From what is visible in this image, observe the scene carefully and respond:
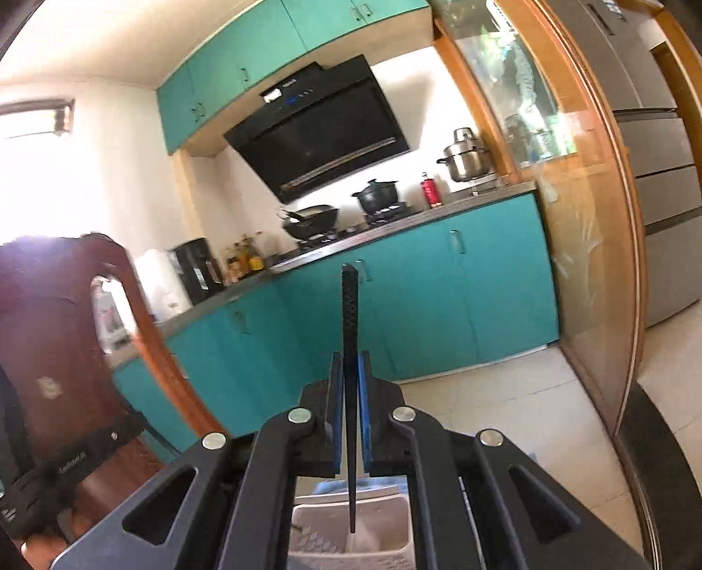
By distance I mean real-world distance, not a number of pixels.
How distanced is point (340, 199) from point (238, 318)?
968mm

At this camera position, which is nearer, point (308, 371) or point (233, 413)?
point (233, 413)

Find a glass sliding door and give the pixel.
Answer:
(585, 221)

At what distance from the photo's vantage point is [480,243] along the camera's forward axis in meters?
1.062

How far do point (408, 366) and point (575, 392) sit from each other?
2.663ft

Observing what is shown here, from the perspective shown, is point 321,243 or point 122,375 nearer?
point 122,375

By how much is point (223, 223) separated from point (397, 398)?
2.013 metres

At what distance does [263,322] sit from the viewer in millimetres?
1225

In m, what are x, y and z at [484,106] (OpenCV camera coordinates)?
(0.695, -0.938, 1.133)

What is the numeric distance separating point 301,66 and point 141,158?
1.094m

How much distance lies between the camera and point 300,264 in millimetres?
1312

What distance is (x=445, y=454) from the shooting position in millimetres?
61

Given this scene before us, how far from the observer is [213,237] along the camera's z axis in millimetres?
1676

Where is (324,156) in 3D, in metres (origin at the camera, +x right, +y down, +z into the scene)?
(-0.152, -0.744, 1.501)

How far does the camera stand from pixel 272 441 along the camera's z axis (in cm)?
6.6

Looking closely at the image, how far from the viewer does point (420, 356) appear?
1294 mm

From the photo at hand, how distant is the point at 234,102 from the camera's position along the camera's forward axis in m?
1.264

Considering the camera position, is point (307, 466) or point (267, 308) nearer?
point (307, 466)
